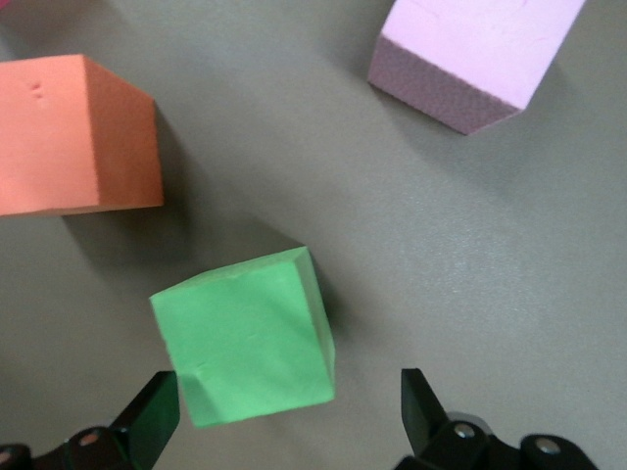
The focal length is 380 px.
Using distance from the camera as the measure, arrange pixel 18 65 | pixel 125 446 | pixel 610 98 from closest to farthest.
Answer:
1. pixel 125 446
2. pixel 18 65
3. pixel 610 98

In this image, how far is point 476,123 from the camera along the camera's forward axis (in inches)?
6.74

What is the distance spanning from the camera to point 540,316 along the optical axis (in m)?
0.199

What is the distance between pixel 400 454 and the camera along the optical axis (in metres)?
0.209

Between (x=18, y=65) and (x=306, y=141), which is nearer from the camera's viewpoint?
(x=18, y=65)

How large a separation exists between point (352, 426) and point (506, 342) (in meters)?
0.096

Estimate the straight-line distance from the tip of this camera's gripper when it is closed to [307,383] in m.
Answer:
0.029

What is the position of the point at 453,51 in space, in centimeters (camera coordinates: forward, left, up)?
(13.7, -5.0, 6.8)

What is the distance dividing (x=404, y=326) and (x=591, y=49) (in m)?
0.169

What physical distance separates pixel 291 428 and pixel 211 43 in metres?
0.213

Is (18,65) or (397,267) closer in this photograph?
(18,65)

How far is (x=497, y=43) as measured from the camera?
13.6cm

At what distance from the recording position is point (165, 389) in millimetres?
136

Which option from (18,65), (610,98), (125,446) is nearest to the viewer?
(125,446)

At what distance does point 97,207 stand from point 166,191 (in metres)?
0.051

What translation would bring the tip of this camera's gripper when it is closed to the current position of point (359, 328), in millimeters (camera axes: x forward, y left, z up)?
(41, -34, 10)

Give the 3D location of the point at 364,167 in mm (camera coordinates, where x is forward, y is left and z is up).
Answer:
(198, -26, 36)

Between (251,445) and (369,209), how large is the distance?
0.487ft

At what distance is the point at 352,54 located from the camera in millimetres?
194

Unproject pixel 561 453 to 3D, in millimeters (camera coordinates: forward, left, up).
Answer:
(92, -60, -53)

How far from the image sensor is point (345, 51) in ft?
0.636

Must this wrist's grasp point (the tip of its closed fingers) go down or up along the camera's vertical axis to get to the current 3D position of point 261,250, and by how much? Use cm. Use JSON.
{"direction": "up", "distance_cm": 5.3}

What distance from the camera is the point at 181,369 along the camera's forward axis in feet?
0.454

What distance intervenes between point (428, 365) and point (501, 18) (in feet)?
0.538

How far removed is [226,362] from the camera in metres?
0.137

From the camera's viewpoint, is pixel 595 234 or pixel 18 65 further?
pixel 595 234

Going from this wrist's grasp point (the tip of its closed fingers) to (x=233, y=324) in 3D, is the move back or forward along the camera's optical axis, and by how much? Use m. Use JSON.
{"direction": "back", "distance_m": 0.027}
